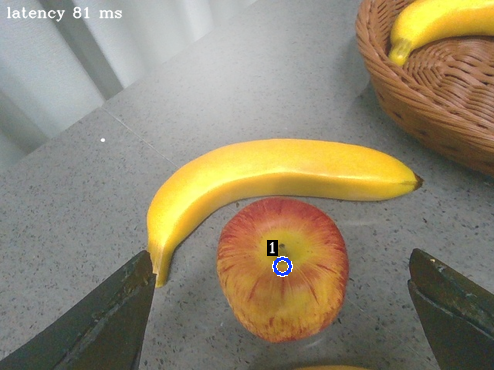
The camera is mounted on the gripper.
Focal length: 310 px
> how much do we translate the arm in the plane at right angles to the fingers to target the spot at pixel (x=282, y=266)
0.7cm to the right / 3.1cm down
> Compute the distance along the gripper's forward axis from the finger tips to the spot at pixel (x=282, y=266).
2.6cm
